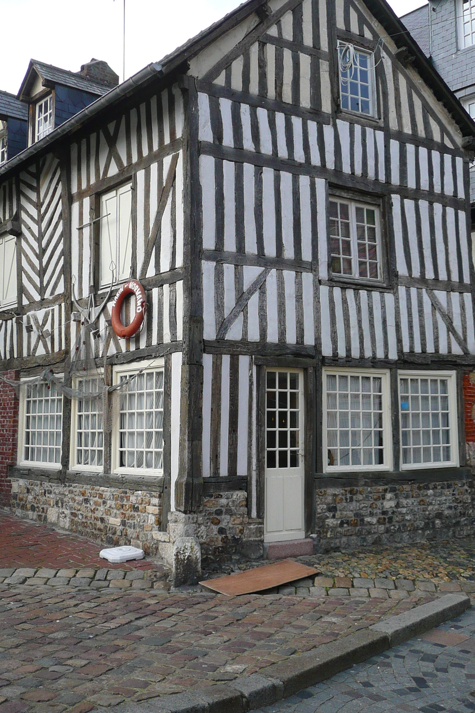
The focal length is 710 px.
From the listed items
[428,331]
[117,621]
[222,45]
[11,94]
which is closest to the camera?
[117,621]

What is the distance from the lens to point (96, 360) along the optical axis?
9.28 m

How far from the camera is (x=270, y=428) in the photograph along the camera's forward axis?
328 inches

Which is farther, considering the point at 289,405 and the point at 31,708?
the point at 289,405

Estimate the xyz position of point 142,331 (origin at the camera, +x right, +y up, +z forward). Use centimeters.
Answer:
(-112, 29, 835)

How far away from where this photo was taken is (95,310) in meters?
9.38

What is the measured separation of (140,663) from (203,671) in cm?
43

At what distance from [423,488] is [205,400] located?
3.72m

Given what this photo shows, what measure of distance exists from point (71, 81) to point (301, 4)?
442cm

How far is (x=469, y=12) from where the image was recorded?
16193mm

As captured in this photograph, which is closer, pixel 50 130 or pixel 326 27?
pixel 326 27

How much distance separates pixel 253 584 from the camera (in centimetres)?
692

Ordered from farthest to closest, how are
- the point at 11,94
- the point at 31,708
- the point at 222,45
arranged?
1. the point at 11,94
2. the point at 222,45
3. the point at 31,708

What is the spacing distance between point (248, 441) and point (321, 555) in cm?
164

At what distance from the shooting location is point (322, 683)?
469 centimetres

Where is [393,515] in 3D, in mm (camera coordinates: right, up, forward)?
(2003, -2038, 9251)

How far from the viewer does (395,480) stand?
9.35m

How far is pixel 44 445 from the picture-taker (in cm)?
1062

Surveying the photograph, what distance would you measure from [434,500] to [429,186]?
4406 millimetres

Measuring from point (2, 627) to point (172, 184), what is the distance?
4850 mm

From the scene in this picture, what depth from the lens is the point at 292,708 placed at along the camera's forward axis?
168 inches

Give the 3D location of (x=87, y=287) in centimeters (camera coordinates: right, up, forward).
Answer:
(-203, 93, 958)
